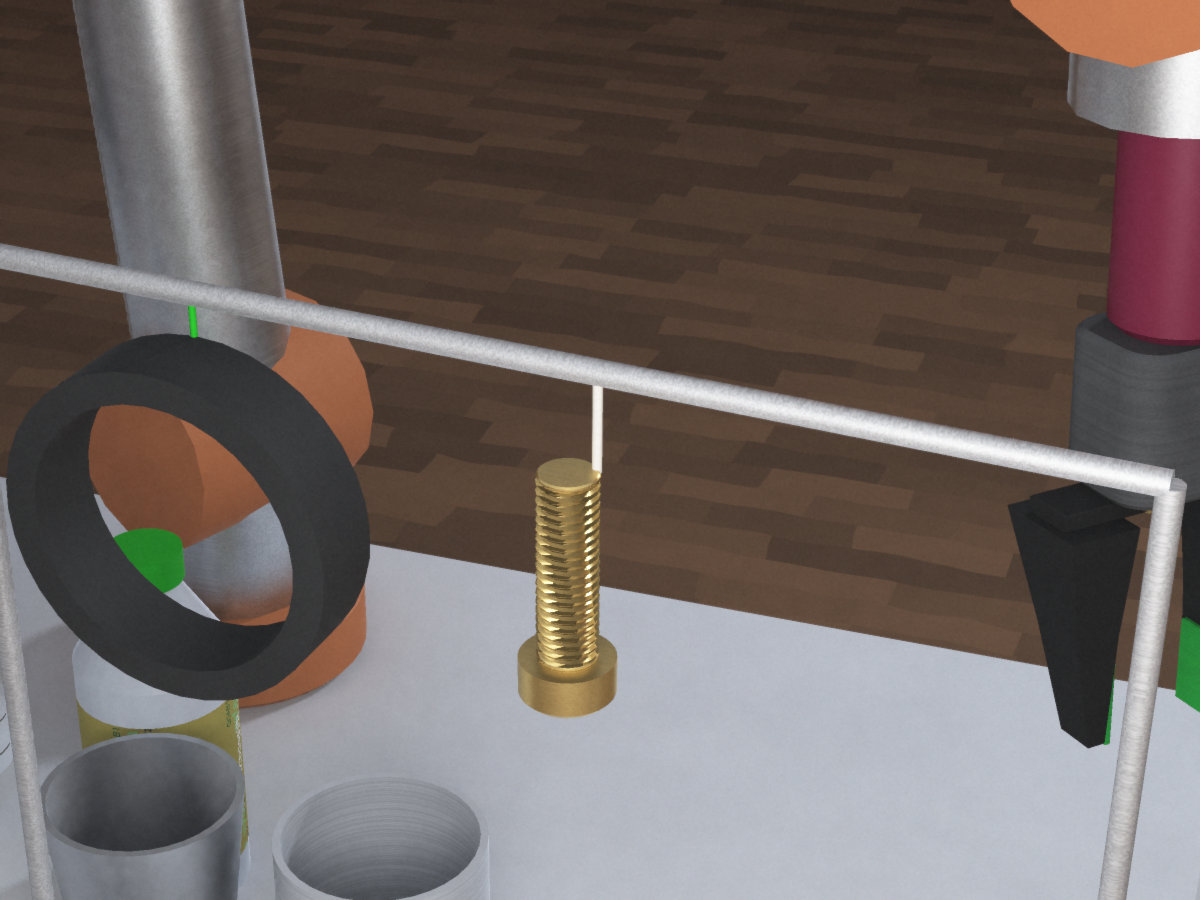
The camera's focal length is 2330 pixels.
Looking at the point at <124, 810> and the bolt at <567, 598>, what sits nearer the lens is the bolt at <567, 598>.
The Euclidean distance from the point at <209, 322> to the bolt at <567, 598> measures 0.49 metres.
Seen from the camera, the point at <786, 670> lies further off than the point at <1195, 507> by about 0.36 metres.
